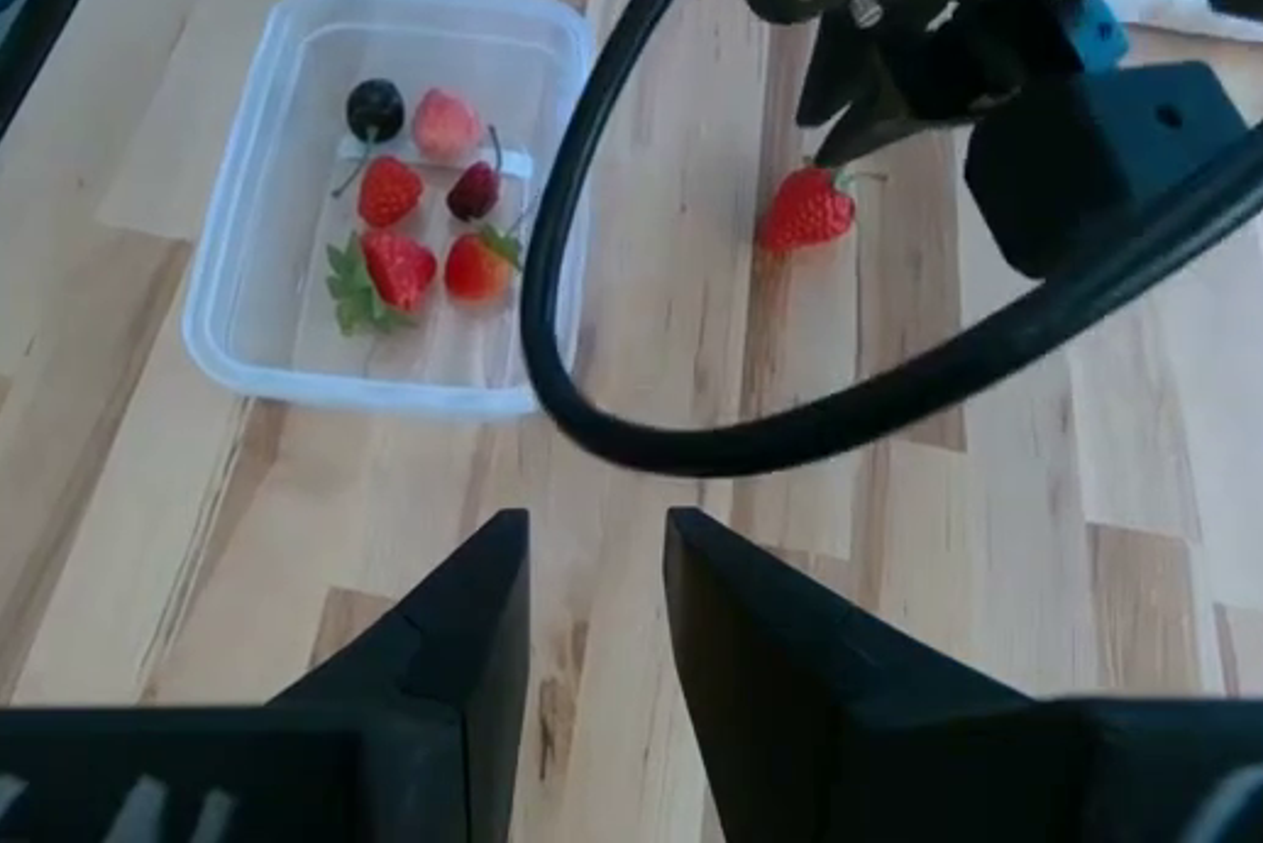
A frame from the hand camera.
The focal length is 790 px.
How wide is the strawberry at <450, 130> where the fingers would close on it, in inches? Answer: 1.1 inches
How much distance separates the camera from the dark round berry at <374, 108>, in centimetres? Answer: Looks like 32.1 centimetres.
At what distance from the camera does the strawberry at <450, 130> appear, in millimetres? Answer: 319 millimetres, roughly.
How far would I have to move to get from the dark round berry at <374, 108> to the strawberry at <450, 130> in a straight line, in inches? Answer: Close to 1.3 inches.
